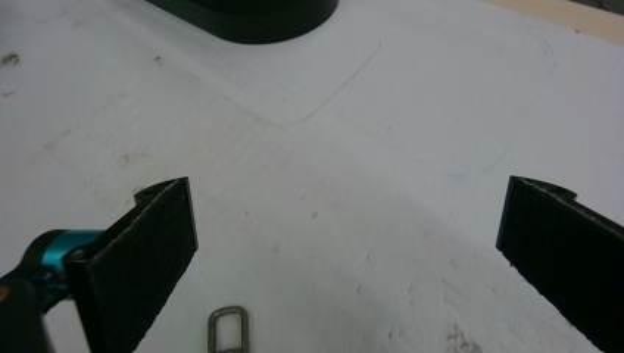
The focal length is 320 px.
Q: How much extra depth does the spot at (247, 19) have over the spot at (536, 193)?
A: 20.3 centimetres.
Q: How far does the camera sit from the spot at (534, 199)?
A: 8.0 centimetres.
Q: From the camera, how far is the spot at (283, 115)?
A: 25.1 centimetres.
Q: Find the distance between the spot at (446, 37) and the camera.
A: 28.8 centimetres.
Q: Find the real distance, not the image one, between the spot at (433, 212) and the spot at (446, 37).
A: 17.8 centimetres.
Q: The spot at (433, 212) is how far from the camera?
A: 20.0 centimetres.
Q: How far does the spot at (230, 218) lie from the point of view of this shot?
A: 20.7 centimetres.
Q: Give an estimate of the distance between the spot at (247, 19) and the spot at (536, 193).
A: 27.2 centimetres.
